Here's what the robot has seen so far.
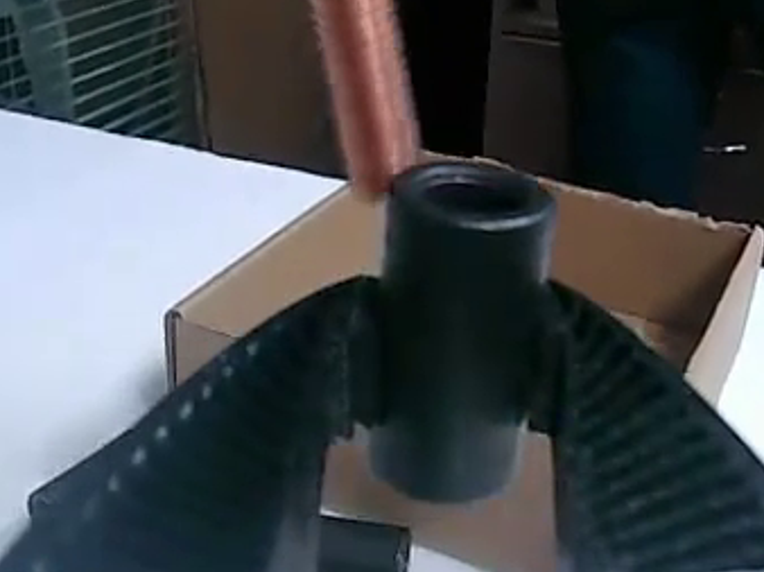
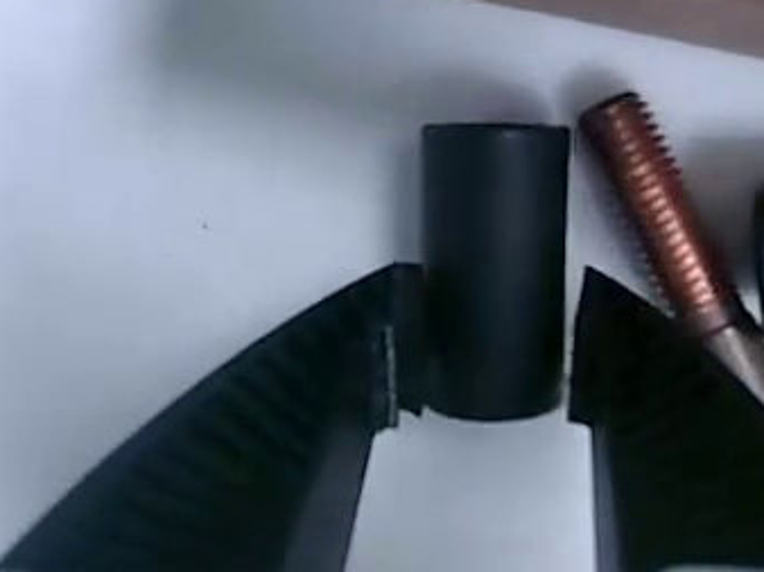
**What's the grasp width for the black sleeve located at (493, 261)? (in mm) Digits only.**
19

